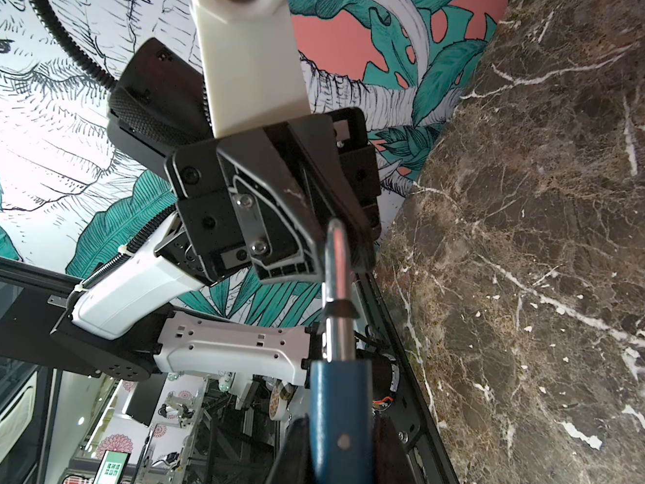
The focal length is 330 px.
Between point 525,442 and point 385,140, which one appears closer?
point 525,442

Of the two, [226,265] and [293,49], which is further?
[226,265]

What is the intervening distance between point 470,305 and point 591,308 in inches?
5.55

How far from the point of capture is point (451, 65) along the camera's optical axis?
61.7 centimetres

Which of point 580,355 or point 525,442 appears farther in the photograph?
point 525,442

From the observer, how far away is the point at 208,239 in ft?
0.538

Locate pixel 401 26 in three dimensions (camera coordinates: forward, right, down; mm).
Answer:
(582, 141, -358)

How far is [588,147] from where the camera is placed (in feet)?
1.052

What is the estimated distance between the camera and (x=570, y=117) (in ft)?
1.155

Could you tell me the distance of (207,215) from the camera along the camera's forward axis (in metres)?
0.162

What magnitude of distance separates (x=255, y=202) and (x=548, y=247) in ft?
1.048

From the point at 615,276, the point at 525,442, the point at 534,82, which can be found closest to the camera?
the point at 615,276

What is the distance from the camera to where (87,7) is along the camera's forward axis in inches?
20.86

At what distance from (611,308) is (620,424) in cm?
8.2

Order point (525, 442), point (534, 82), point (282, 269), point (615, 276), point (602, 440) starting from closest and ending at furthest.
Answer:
point (282, 269)
point (602, 440)
point (615, 276)
point (525, 442)
point (534, 82)

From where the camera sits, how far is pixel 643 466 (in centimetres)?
20.9

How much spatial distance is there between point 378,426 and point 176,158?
128 millimetres

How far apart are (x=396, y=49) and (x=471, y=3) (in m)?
0.149

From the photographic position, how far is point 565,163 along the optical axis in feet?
1.117

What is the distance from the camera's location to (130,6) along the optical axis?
534 millimetres

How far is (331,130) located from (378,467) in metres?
0.115

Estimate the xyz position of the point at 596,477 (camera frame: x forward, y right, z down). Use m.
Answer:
(0.231, 0.204, 0.164)

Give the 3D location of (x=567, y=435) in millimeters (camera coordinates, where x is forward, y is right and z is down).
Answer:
(257, 201, 149)
